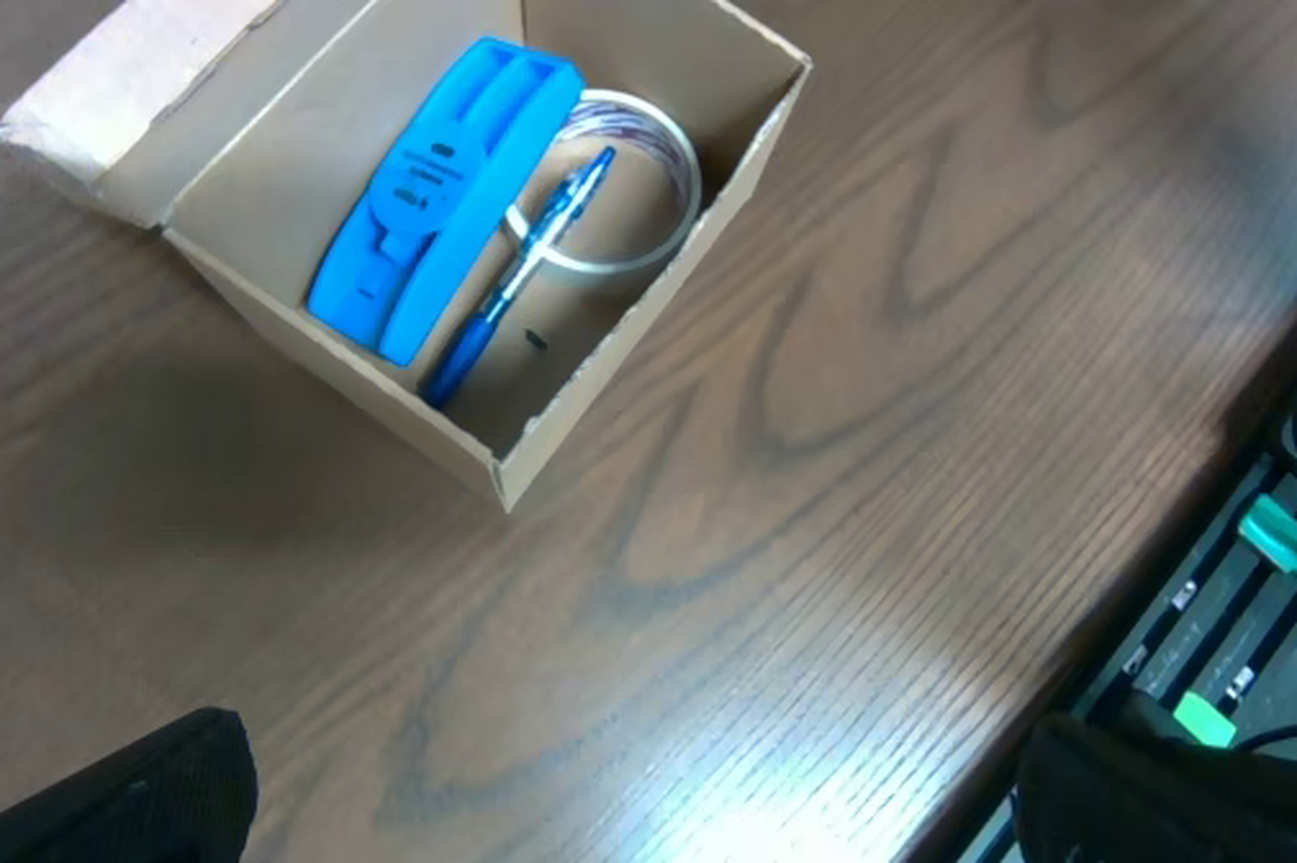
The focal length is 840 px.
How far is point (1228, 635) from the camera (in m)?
0.35
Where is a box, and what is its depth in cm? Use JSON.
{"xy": [214, 124], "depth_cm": 28.6}
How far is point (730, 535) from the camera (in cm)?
36.3
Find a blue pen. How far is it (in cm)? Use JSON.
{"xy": [566, 201], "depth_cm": 36.1}
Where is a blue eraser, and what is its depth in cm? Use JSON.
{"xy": [453, 175], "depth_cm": 33.6}
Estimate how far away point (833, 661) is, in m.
0.35
